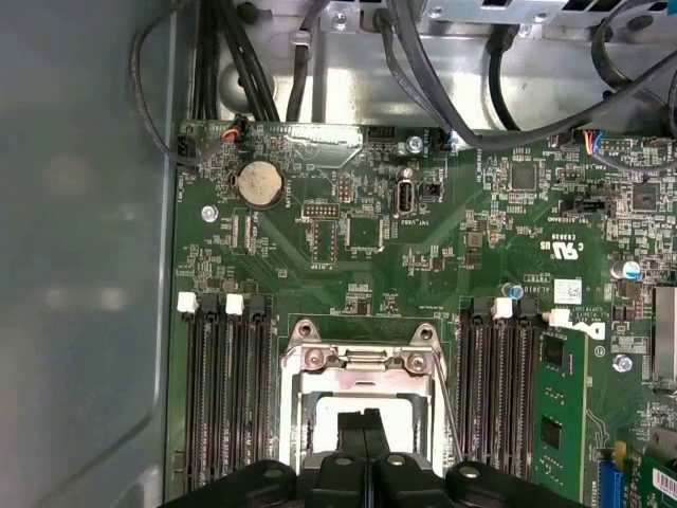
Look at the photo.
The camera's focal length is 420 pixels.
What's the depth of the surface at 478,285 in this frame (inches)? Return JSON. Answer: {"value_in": 7.7}
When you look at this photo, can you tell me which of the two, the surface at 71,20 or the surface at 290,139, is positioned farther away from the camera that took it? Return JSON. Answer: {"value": "surface at 290,139"}
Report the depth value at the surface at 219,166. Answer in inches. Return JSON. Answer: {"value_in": 7.7}
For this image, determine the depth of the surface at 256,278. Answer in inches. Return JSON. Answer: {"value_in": 7.7}
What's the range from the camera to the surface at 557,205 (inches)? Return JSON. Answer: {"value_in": 7.7}
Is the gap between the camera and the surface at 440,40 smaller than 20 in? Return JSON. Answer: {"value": true}
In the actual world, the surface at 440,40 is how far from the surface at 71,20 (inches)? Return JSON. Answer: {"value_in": 6.5}
